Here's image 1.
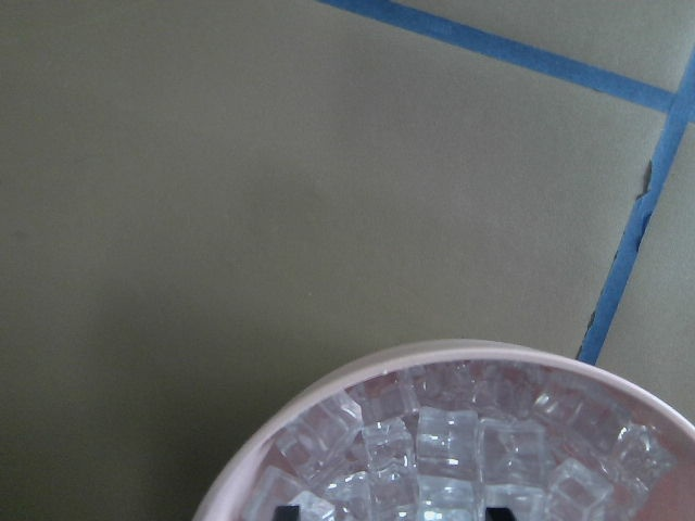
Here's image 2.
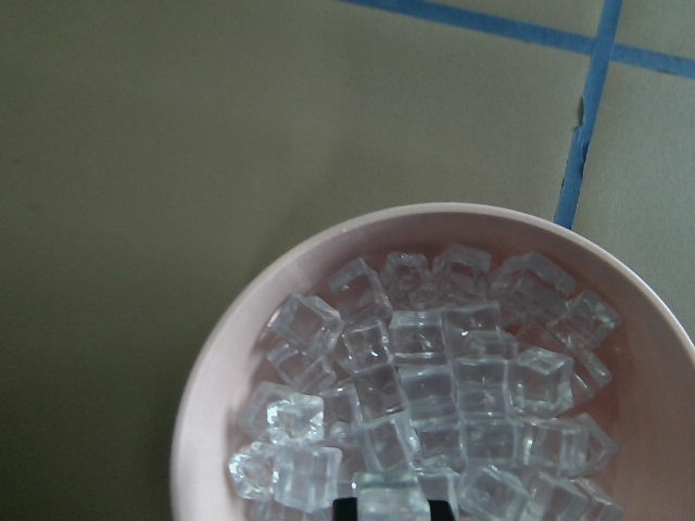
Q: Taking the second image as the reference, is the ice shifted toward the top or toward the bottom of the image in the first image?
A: toward the bottom
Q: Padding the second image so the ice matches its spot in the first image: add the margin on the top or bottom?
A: top
